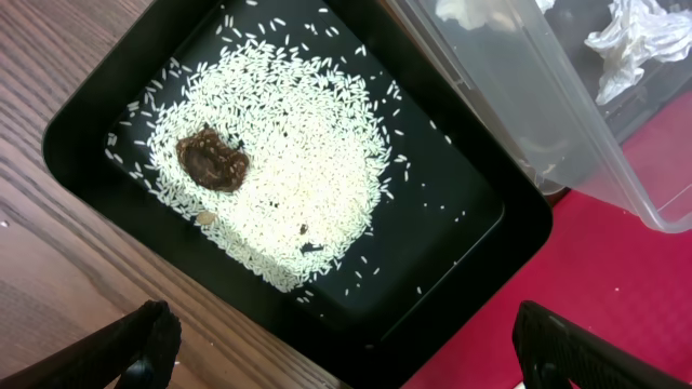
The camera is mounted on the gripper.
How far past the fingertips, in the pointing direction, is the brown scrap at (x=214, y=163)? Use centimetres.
around 12.0cm
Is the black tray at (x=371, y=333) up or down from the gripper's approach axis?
down
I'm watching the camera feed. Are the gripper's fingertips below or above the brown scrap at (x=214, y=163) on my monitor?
below
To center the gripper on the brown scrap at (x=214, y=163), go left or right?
left
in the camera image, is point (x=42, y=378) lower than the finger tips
yes
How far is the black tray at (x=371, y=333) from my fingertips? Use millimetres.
around 204mm
